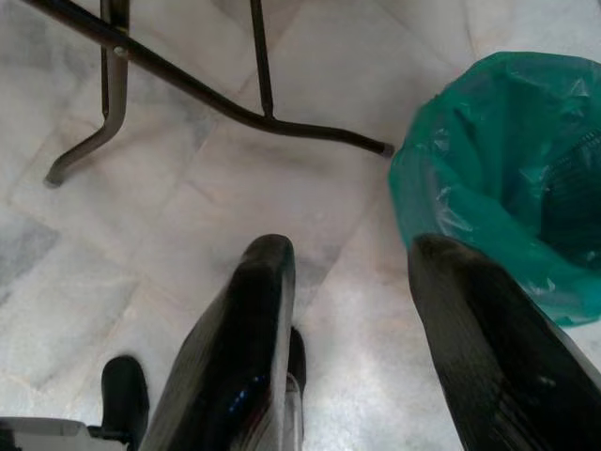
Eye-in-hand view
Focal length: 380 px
please estimate depth for the spot at (314, 187)
Options: 694 millimetres | 1480 millimetres | 326 millimetres | 3153 millimetres
-> 694 millimetres
Could you estimate how far the spot at (140, 192) is from the camera?
Options: 709 millimetres | 264 millimetres | 433 millimetres | 1161 millimetres
-> 709 millimetres
Looking at this photo, what's the depth of the spot at (346, 157)?
Options: 241 millimetres | 492 millimetres | 703 millimetres | 344 millimetres
-> 703 millimetres
Tell me the distance from the viewpoint to the green bag seen at (512, 179).
Options: 1100 millimetres | 554 millimetres
-> 554 millimetres
Can you tell if the spot at (145, 155) is closer to the camera than the spot at (557, 129)?
Options: Yes | No
-> No
How far is the spot at (280, 144) from where the picture was taken?
Options: 3107 millimetres | 714 millimetres | 342 millimetres | 1489 millimetres
-> 714 millimetres
I need the actual distance from the spot at (314, 187) to the green bag seen at (512, 179), not the on-screen one.
Options: 182 millimetres | 559 millimetres | 319 millimetres | 104 millimetres
-> 319 millimetres
